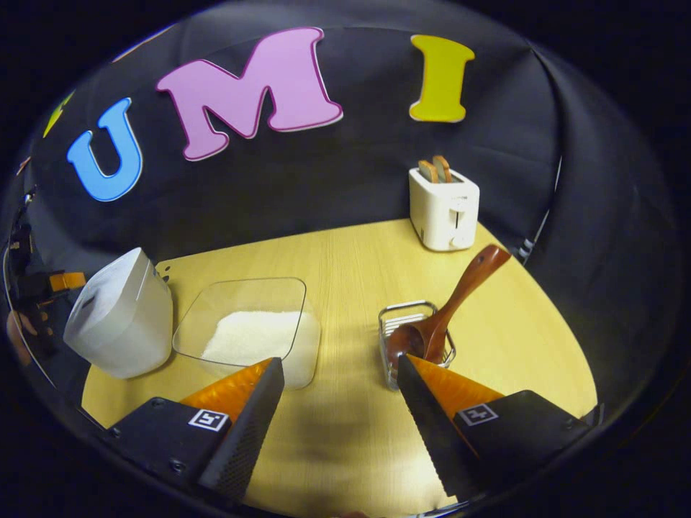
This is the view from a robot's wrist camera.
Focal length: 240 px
Say which is more distant from the camera: the spot at 169,154 or the spot at 297,247. Reply in plain English.
The spot at 297,247 is further away.
Can you tell how far the spot at 475,297 is from the camera? Round it. Reply in plain English.
0.38 m.
Does the spot at 222,295 fall at a range of less than 0.2 m from the camera? True or false?
False.
Work out which of the spot at 200,207 and the spot at 180,167 is closer to the camera. Reply in plain English.
The spot at 180,167 sits closer.
Tell me the distance from the camera to the spot at 245,388. Round it. Reply in plain English.
Around 0.10 m.
